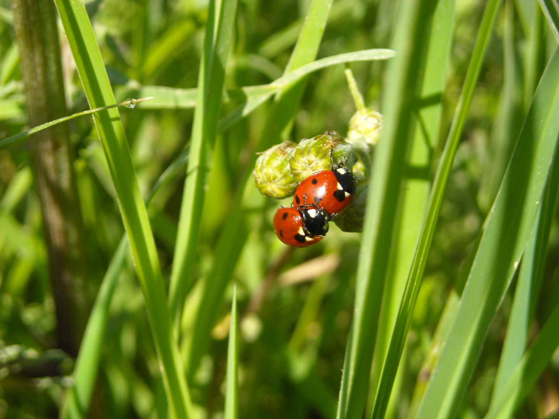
In camera coordinates, the green flower bud near column 320, row 154 has a depth of 3 in.
